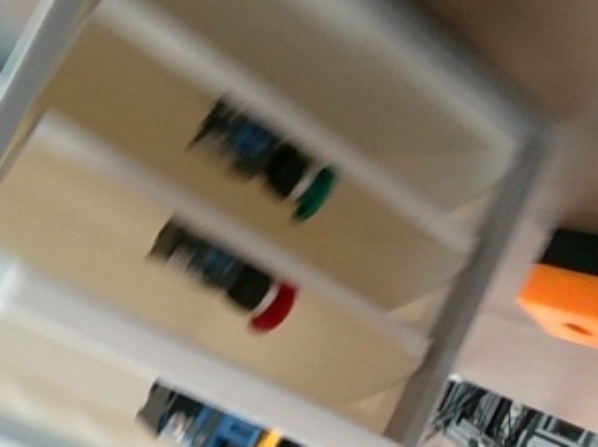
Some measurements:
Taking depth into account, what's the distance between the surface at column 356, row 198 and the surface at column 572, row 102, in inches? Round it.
5in
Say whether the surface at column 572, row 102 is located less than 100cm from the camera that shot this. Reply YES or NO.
YES
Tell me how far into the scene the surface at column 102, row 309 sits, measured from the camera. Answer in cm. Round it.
22cm
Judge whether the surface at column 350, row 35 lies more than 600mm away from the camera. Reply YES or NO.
NO
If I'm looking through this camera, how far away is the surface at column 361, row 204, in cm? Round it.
47cm
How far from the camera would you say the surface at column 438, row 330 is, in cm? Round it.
46cm
